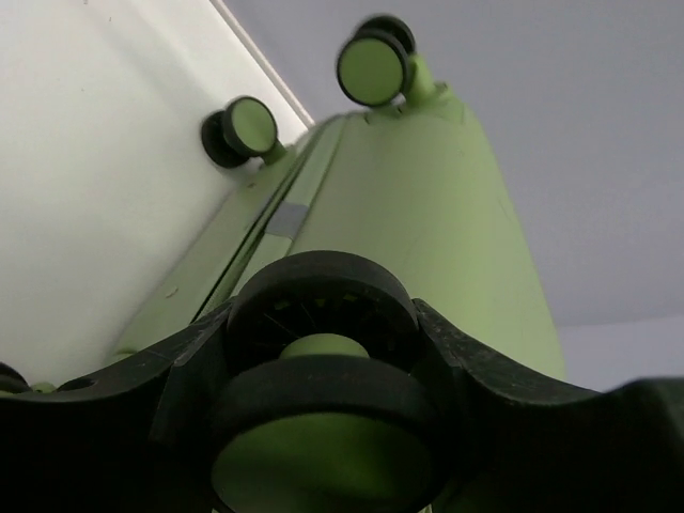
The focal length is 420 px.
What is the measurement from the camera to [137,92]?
33.6 cm

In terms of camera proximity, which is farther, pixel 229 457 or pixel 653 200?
pixel 653 200

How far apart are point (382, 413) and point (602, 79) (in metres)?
0.564

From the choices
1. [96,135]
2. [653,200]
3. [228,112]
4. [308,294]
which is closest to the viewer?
[308,294]

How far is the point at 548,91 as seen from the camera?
510 mm

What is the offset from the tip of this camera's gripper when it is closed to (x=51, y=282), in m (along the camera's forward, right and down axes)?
(0.102, -0.172, -0.004)

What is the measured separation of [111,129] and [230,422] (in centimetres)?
30.7

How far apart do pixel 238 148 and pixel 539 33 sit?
1.161ft

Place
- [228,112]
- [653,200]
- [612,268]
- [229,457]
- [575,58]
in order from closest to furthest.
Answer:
[229,457] → [228,112] → [575,58] → [653,200] → [612,268]

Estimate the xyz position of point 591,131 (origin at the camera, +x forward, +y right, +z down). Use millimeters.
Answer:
(547, 326, -172)

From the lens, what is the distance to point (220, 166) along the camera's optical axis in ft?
1.310

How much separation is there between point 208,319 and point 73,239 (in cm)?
20.1

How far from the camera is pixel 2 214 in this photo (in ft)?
0.780

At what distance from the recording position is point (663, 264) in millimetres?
733

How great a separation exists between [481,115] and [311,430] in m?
0.556

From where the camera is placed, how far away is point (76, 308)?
26.0cm

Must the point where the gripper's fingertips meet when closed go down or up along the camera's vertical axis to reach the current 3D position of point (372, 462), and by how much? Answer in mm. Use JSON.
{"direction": "down", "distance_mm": 23}

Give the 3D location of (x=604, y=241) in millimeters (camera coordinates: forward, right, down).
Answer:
(709, 444, -37)

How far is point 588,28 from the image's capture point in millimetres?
445

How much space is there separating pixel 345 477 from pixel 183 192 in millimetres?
320

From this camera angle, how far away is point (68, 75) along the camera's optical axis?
11.42 inches

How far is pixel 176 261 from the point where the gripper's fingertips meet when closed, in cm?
22.5

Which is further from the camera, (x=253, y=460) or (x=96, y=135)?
(x=96, y=135)

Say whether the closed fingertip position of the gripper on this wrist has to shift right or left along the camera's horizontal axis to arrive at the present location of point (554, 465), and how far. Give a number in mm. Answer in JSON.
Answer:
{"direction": "right", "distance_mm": 33}

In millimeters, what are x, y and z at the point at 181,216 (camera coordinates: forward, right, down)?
(346, -136, -38)

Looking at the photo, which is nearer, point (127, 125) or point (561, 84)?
point (127, 125)

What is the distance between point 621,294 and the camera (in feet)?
2.691
